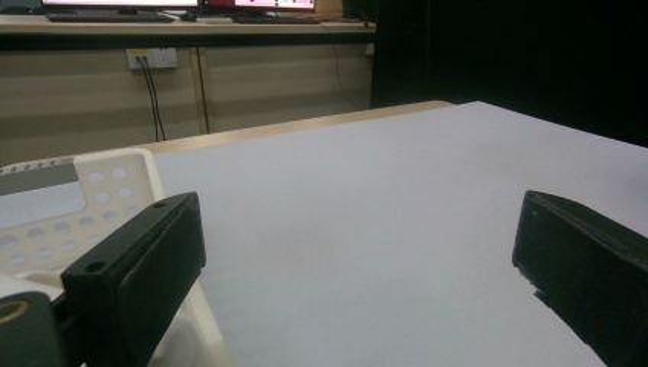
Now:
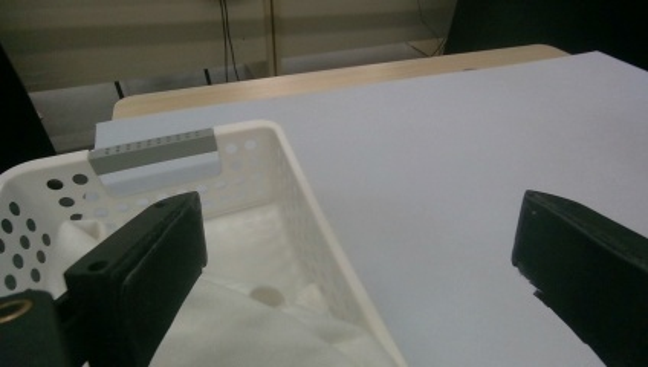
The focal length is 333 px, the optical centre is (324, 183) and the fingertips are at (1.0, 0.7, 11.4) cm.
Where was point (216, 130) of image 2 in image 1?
[76, 158]
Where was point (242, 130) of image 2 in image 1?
[107, 158]
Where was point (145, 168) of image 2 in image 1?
out of view
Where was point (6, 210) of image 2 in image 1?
out of view
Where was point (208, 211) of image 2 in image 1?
[70, 256]
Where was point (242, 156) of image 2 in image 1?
[110, 186]
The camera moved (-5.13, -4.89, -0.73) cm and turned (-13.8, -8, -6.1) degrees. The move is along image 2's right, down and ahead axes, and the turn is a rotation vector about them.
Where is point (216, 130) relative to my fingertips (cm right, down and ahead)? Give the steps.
Match in image 1: (76, 158)
Lens distortion: small
With the camera's turn undone = (76, 158) rotated by (13.8, 8, 6.1) degrees = (139, 57)
Shift in x = 139 − 216 = -77 px
Pixels from centre = 139 − 324 = -185 px
Depth = (focal length × move right − pixels from centre × move ahead) / shift = (333 × (-5.13) − (-185) × (-0.73)) / (-77) = (-1708.29 − 135.05) / (-77) = -1843.34 / (-77) = 23.9 cm
Right of the camera = (x − centre x) × depth / focal length = (216 − 324) × 23.9 / 333 = -7.8 cm
Down from the camera = (y − centre y) × depth / focal length = (130 − 183) × 23.9 / 333 = -3.8 cm
Offset = (right, down, depth) − fingertips = (-7.8, -3.8, 23.9) − (1.0, 0.7, 11.4) = (-8.8, -4.5, 12.5) cm
Between the fingers? no
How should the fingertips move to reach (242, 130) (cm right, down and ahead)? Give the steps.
Match in image 1: (107, 158)
Lens distortion: small
With the camera's turn undone = (107, 158) rotated by (13.8, 8, 6.1) degrees = (166, 59)
Shift in x = 166 − 242 = -76 px
Pixels from centre = 166 − 324 = -158 px
Depth = (focal length × move right − pixels from centre × move ahead) / shift = (333 × (-5.13) − (-158) × (-0.73)) / (-76) = (-1708.29 − 115.34) / (-76) = -1823.63 / (-76) = 24.0 cm
Right of the camera = (x − centre x) × depth / focal length = (242 − 324) × 24.0 / 333 = -5.9 cm
Down from the camera = (y − centre y) × depth / focal length = (130 − 183) × 24.0 / 333 = -3.8 cm
Offset = (right, down, depth) − fingertips = (-5.9, -3.8, 24.0) − (1.0, 0.7, 11.4) = (-6.9, -4.5, 12.6) cm
Between the fingers? no
